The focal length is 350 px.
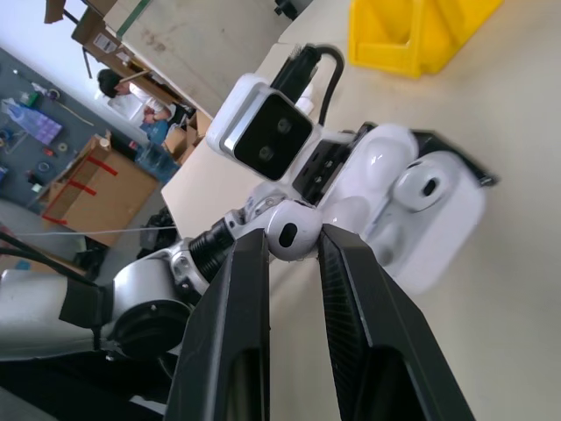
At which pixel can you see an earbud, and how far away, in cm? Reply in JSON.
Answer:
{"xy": [294, 233], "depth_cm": 9.9}

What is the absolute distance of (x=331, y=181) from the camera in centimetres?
19.7

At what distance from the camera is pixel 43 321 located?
0.853 ft

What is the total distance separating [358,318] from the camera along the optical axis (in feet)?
0.205

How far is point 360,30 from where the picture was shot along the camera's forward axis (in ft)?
1.360

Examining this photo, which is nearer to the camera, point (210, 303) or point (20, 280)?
point (210, 303)

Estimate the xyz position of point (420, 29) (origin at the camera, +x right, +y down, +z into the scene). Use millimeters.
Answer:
(134, -169, 320)

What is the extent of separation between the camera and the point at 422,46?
33.4cm

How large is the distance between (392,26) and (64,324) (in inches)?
18.65

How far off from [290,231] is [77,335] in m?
0.254

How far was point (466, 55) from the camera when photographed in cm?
35.3

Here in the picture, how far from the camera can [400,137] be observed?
0.504 feet

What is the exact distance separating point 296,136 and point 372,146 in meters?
0.054

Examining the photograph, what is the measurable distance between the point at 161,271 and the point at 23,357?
119 mm

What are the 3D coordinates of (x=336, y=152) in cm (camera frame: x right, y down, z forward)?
(3.6, -3.5, 20.7)

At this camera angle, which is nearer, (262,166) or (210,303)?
(210,303)

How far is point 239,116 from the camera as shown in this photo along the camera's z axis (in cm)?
19.1

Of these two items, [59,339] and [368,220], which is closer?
[368,220]
